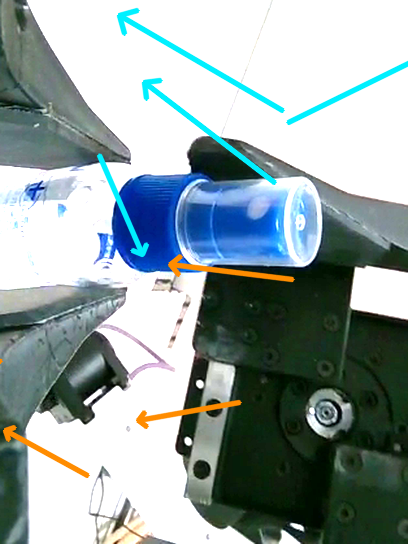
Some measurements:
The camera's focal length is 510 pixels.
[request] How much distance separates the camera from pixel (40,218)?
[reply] 12.3 centimetres.
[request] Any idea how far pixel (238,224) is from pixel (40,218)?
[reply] 5.3 centimetres.
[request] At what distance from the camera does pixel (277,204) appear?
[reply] 9.5 centimetres.
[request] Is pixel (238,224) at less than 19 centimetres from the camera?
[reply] Yep.
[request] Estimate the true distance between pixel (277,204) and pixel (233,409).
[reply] 10.6 centimetres.
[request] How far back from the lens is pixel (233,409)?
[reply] 18.2 centimetres.
